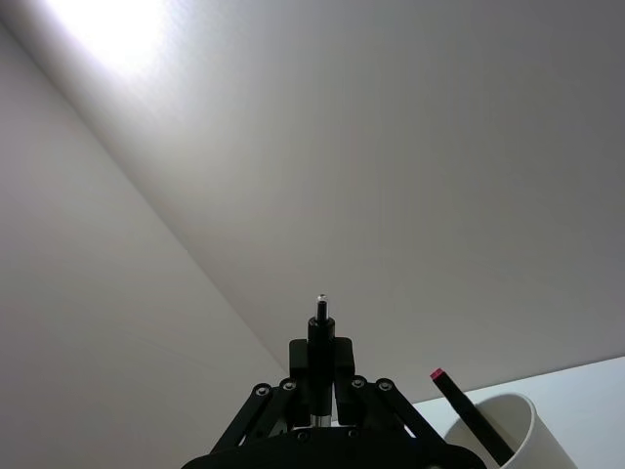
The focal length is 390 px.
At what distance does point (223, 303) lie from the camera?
87.1 cm

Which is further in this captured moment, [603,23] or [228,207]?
[228,207]

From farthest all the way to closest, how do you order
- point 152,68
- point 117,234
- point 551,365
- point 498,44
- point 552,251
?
point 117,234, point 152,68, point 551,365, point 552,251, point 498,44

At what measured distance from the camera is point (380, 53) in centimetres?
41.8

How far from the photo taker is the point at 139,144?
2.756 feet

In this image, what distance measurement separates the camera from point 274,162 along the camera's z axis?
1.969 feet

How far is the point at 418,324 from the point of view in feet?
1.886

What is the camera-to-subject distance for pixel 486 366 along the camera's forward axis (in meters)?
0.528

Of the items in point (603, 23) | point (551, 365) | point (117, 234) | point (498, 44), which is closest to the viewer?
point (603, 23)

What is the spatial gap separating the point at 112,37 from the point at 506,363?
84.5cm

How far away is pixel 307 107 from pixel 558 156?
0.299m

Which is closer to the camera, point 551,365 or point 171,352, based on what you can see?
point 551,365

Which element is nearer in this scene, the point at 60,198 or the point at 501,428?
the point at 501,428

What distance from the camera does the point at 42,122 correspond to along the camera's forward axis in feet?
2.518

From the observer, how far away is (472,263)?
468 mm

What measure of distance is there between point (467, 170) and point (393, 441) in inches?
14.48

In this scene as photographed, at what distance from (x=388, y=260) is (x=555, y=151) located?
10.10 inches

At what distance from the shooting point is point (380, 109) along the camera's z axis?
17.73 inches

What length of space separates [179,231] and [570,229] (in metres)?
0.755

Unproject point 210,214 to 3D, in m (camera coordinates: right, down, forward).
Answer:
(-0.202, -0.042, 0.790)

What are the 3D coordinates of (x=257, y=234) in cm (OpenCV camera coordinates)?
(-9.6, -0.2, 71.8)

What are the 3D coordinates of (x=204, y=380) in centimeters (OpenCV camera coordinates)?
(-20.5, 28.6, 75.2)

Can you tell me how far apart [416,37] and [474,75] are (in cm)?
7.1
